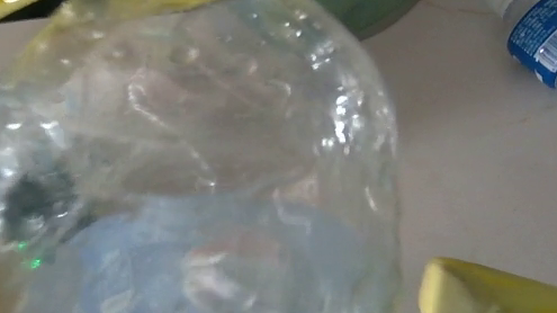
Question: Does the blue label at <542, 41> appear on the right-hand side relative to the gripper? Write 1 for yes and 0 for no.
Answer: 1

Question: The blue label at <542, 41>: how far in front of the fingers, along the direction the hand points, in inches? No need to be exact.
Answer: 9 inches.

